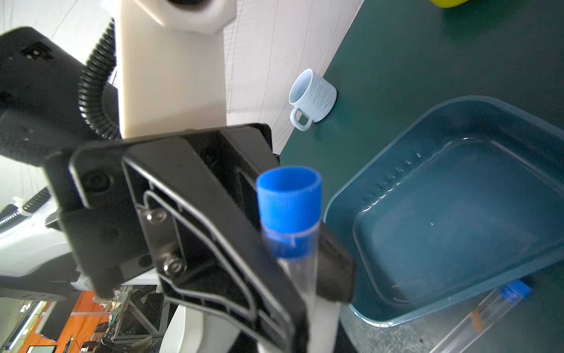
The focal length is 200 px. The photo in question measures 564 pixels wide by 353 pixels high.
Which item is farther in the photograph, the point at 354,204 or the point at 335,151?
the point at 335,151

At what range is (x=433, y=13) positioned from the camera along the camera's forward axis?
362mm

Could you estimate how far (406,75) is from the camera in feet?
1.19

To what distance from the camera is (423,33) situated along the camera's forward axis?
364 millimetres

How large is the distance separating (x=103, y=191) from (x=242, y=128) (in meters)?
0.06

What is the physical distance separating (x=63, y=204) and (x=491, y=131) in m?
0.36

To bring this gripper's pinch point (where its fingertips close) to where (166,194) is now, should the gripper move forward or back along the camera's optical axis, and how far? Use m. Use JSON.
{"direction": "back", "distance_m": 0.023}

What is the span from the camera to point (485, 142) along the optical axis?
0.24 m

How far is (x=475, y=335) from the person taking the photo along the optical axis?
0.631ft

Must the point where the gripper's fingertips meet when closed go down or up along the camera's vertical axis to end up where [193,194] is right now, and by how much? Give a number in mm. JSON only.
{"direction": "up", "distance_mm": 45}

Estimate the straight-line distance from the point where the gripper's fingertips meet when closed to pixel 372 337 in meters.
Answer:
0.25

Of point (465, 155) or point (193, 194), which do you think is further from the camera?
point (465, 155)

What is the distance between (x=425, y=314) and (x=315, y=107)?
41.3 centimetres

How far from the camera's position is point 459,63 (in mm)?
295

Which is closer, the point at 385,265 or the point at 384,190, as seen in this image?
the point at 385,265

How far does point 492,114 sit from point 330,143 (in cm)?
28.4

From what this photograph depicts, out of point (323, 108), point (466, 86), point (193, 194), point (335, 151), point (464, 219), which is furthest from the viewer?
point (323, 108)

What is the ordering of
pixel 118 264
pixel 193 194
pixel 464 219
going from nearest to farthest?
pixel 193 194 → pixel 118 264 → pixel 464 219

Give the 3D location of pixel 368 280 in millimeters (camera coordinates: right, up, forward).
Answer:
(115, -143, 280)

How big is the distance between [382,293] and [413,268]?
5.2 cm

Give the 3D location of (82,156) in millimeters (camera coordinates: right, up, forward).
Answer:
(-75, 6, 72)

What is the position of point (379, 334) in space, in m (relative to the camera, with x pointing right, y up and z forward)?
(0.119, -0.196, 0.257)

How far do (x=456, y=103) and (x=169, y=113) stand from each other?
0.937 ft

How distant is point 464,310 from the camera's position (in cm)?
20.4

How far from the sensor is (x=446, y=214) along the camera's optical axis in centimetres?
24.2

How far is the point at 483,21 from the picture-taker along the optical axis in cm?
28.8

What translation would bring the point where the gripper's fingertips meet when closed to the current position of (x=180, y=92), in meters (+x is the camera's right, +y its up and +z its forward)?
(-0.057, 0.088, 0.002)
